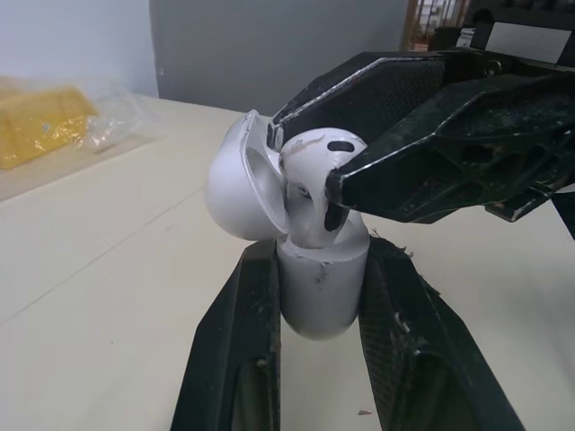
How much distance separates the camera from the spot at x=469, y=71?
(A) 5.9 cm (B) 9.4 cm (C) 3.7 cm (D) 2.3 cm
=> (B)
Roughly how far is the lid seen at x=234, y=192 from the white earbud case seen at x=321, y=299 in the actual scene?
(A) 5.6 cm (B) 1.5 cm (C) 2.9 cm
=> (C)
Could you estimate how far the spot at x=552, y=367 is from the camera?
(A) 10.3 cm (B) 22.1 cm
=> (B)
I want to know how far the white earbud case seen at x=321, y=299 is from the camera.
(A) 7.5 cm (B) 13.9 cm
=> (A)
